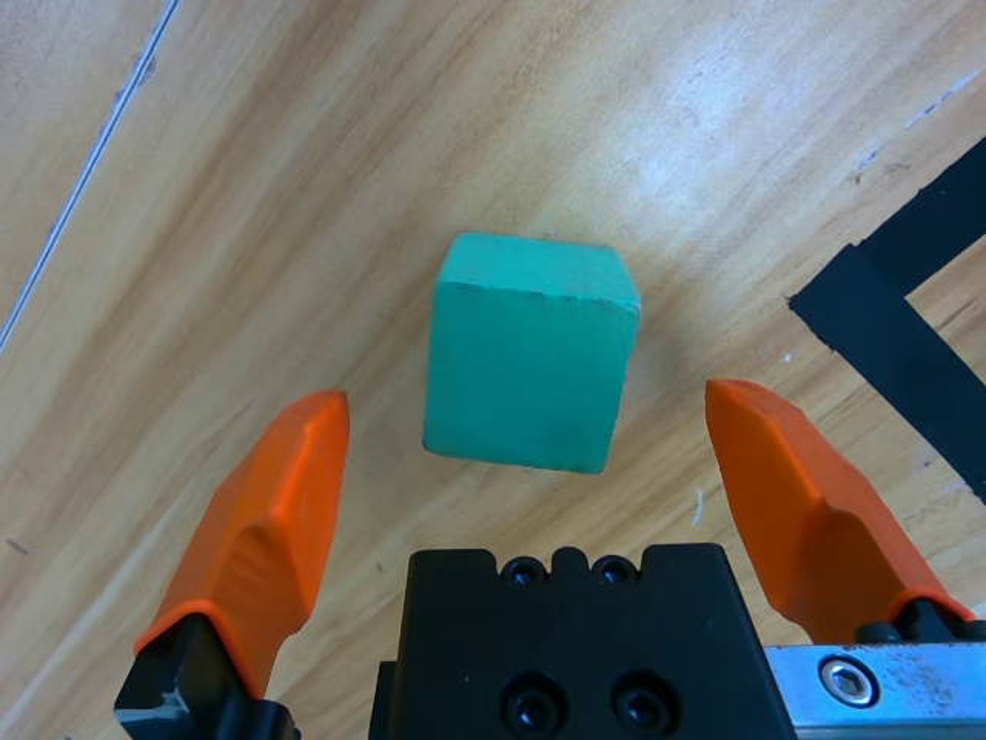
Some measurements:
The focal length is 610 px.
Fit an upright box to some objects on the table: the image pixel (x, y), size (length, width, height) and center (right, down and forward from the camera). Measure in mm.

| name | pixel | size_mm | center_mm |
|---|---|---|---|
| green cube block | [533, 341] | [41, 39, 41] | [8, -7, 142] |

